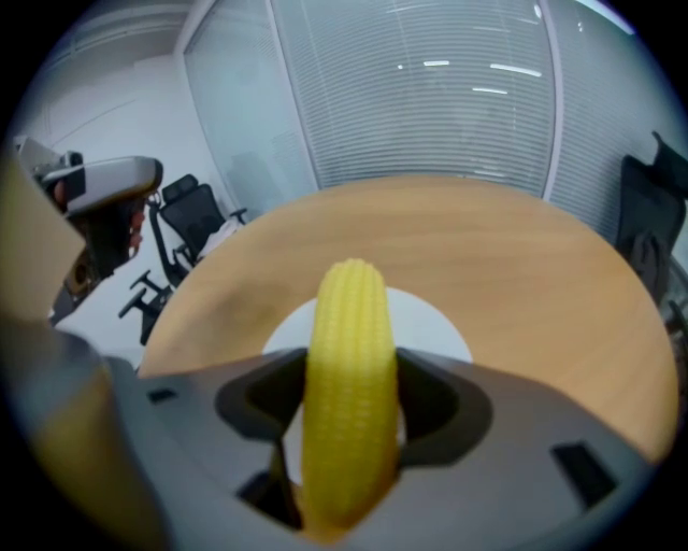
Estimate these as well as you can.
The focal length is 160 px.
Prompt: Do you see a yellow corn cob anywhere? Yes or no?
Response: Yes

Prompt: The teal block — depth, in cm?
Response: I don't see a teal block.

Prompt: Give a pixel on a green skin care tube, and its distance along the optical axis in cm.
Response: I don't see a green skin care tube.

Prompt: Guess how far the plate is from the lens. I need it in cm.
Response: About 11.7 cm

